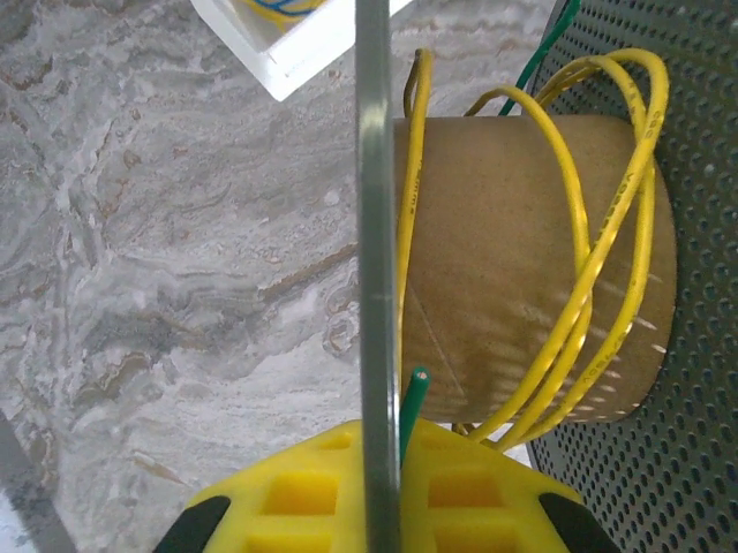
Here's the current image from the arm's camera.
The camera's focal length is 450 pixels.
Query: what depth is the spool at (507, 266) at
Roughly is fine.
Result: About 94 mm.
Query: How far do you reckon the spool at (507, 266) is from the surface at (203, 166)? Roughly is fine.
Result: About 301 mm.
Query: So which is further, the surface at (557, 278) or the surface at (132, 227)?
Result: The surface at (132, 227).
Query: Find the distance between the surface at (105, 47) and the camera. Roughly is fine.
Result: About 349 mm.
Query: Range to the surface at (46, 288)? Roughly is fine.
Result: About 379 mm.
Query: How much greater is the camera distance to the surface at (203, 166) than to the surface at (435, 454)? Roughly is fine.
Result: About 263 mm.
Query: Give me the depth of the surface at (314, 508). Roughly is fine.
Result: About 71 mm.
